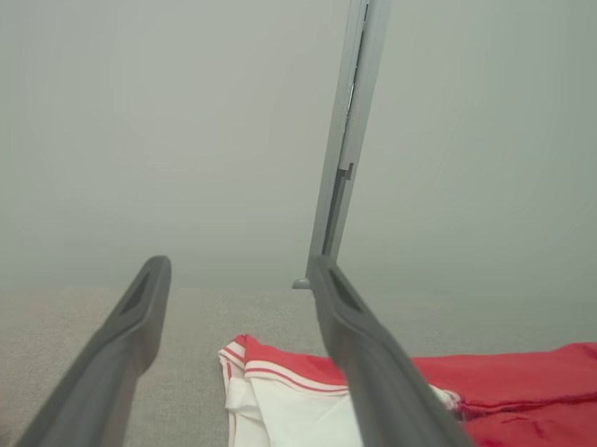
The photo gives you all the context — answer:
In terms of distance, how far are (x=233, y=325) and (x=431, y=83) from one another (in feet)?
1.932

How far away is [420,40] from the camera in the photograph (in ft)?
2.196

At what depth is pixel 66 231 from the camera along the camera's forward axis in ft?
2.001

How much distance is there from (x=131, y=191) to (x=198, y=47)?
0.278 m

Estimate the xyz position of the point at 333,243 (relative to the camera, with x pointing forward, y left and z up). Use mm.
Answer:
(770, -73, -44)

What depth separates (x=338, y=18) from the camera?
0.626 metres

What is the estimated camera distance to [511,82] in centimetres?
72.4

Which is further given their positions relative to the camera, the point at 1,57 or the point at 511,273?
the point at 511,273

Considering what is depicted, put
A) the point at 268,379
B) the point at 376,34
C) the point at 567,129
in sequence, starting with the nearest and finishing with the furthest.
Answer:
the point at 268,379, the point at 376,34, the point at 567,129

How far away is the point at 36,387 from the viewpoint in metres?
0.235

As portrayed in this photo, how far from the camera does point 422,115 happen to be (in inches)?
28.18

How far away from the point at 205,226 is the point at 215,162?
128 millimetres

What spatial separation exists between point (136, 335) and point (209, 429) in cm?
20.8

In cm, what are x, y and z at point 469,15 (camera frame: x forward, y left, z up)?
(66.7, -29.9, 36.6)

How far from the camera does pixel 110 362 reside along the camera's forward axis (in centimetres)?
6.2

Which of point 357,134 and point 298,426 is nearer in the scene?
point 298,426

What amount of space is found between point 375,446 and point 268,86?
0.637 m

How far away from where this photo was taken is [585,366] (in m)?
0.355

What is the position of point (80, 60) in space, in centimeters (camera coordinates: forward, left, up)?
(53.6, 35.6, 27.1)

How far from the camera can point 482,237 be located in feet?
2.696

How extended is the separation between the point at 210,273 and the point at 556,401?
0.570 metres

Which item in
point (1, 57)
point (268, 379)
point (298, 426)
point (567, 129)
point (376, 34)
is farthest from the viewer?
point (567, 129)
